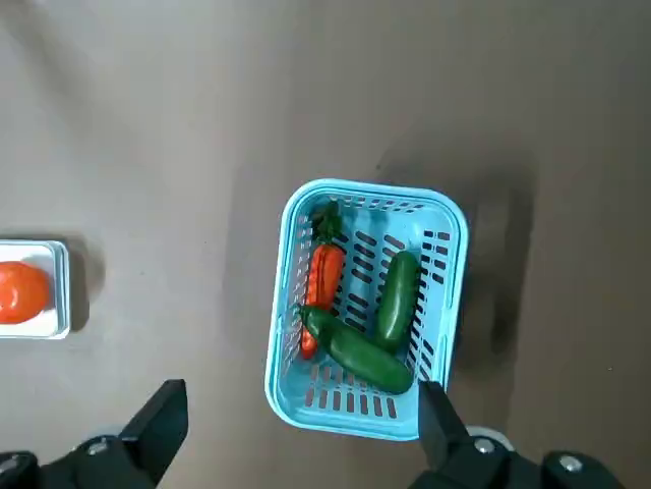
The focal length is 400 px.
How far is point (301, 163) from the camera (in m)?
0.571
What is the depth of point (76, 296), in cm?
60.0
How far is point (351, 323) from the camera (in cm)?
57.9
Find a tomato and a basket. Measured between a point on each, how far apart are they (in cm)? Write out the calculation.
Tomato: at (23, 282), depth ≈ 51.7 cm
Basket: at (312, 394), depth ≈ 48.7 cm
Difference across the image ≈ 40.7 cm
Depth difference = 51.7 − 48.7 = 3.0 cm
Total distance = √(difference across the image² + depth difference²) = √(40.7² + 3.0²) = 40.8 cm
